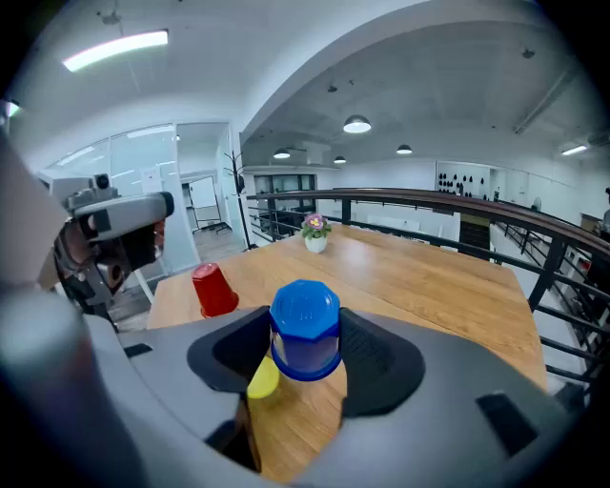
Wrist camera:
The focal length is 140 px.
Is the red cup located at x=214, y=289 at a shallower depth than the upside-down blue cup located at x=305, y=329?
No
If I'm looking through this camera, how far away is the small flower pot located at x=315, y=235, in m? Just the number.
0.516
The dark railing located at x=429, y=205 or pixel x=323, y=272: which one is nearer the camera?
pixel x=323, y=272
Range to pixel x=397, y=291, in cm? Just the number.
32.5
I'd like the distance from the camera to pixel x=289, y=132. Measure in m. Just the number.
4.310
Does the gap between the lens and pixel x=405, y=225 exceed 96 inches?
Yes
